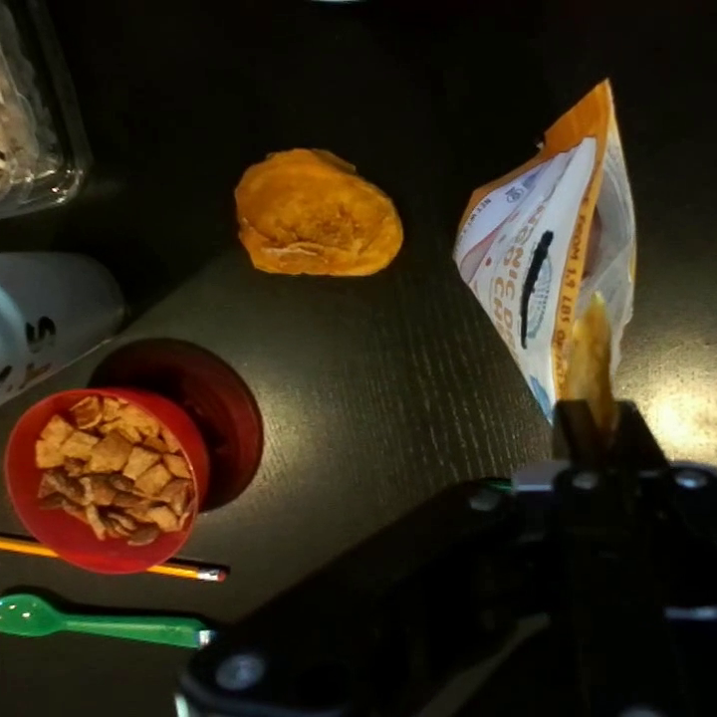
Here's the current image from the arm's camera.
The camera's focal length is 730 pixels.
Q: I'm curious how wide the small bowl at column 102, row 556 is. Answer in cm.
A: about 12.8 cm
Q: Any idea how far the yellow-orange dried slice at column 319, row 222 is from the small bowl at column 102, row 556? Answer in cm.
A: about 25.6 cm
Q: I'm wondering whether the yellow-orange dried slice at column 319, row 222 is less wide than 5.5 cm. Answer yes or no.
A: no
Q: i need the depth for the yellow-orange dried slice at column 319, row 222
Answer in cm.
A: about 42.9 cm
